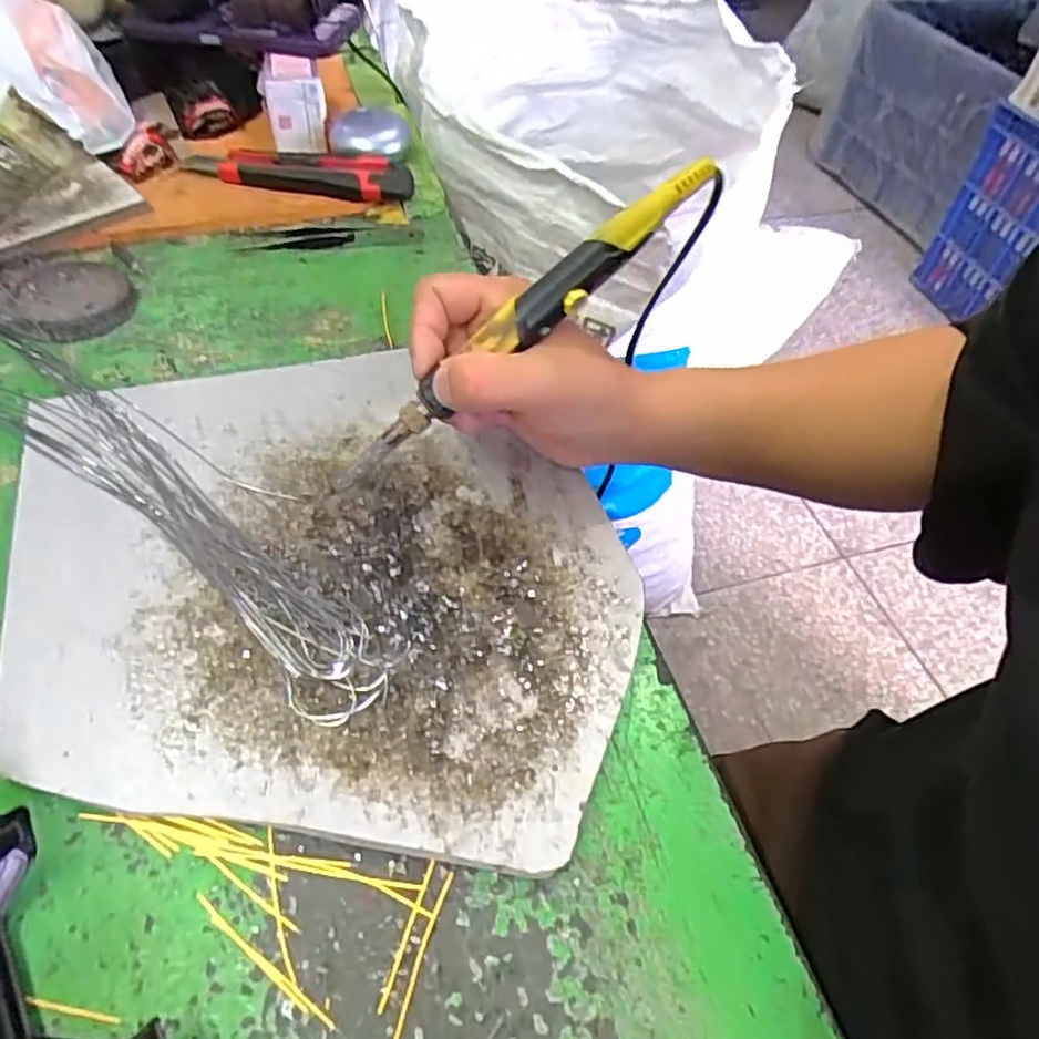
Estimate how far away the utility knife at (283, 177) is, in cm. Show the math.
Opposite edges: (180, 168), (413, 178)
Physical size across the view ≈ 17.1 cm
Apparent size = √((413 − 180)² + (178 − 168)²) = 233 px
Focal length ≈ 710 px
Depth = focal length × physical size / apparent size = 710 × 17.1 / 233 = 52.1 cm
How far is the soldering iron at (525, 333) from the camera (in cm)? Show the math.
Opposite edges: (337, 494), (724, 178)
Physical size across the view ≈ 20.5 cm
Apparent size = √((724 − 337)² + (494 − 178)²) = 500 px
Depth = focal length × physical size / apparent size = 710 × 20.5 / 500 = 29.1 cm
